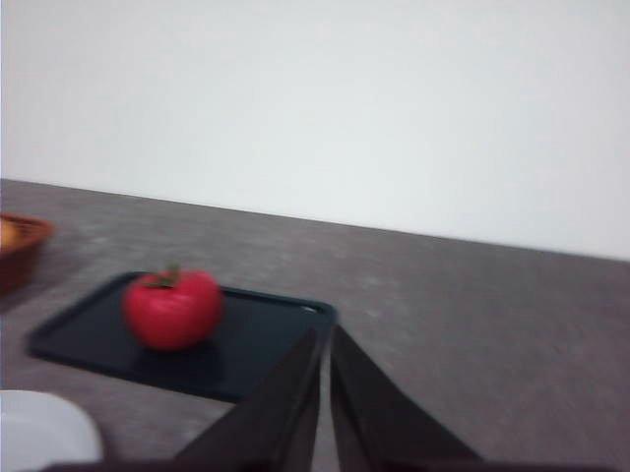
estimated 3D distance, the surface at (348, 74) to the tray at (267, 345):
44.2 centimetres
further back: the surface at (31, 252) or the tray at (267, 345):
The surface at (31, 252)
camera distance difference the surface at (612, 136) vs the surface at (15, 323):
18.0 centimetres
the tomato at (172, 308) vs the surface at (415, 239) farther:
The surface at (415, 239)
